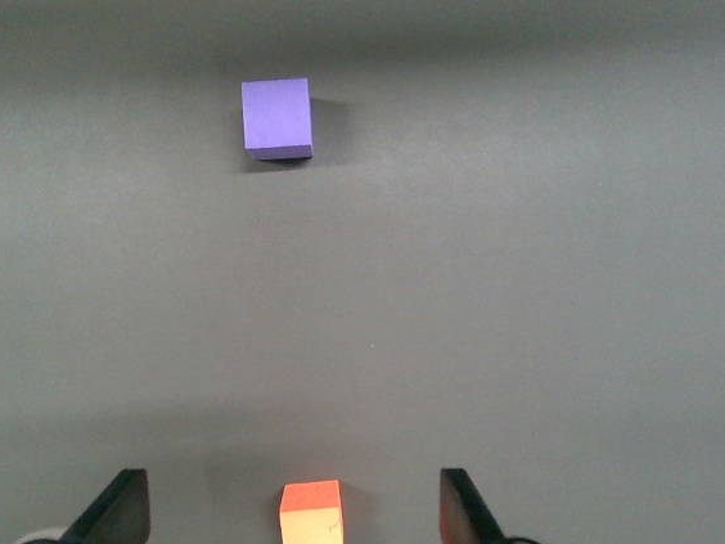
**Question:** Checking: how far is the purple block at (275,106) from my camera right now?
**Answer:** I'd estimate 18.2 in.

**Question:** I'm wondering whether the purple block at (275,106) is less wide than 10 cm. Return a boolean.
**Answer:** True

